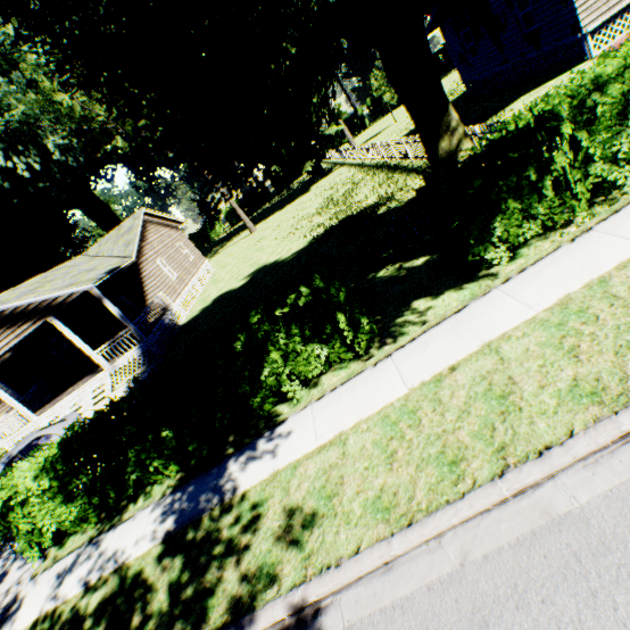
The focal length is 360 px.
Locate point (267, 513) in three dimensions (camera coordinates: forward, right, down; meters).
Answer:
(5.50, -0.70, 2.98)

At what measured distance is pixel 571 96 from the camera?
586 centimetres

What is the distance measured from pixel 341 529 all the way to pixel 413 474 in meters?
1.12

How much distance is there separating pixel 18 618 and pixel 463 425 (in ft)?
31.0

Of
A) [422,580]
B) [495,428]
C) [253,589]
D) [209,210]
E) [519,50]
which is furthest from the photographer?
[209,210]

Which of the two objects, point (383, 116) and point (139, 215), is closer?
point (139, 215)

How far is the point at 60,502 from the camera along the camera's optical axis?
8.08 metres

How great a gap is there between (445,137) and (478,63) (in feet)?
59.2

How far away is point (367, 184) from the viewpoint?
2108 centimetres

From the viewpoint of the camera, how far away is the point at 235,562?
5149 millimetres

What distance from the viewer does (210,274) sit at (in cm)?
3066

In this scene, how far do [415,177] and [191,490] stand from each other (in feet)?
47.5

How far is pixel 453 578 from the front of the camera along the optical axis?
3.53 meters

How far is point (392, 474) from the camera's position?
4.70 m

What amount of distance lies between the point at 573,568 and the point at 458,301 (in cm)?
458

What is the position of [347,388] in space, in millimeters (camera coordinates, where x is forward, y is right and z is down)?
(6749, 607, 1359)

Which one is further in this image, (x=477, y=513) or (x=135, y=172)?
(x=135, y=172)

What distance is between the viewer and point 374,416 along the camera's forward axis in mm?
5724

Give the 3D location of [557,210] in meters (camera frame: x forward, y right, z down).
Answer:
(6.40, 4.34, -1.86)

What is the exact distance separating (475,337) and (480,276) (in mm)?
1909

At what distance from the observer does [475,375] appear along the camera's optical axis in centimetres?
513

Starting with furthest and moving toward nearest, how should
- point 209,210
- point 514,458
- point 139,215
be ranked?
1. point 209,210
2. point 139,215
3. point 514,458

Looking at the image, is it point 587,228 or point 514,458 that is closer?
point 514,458
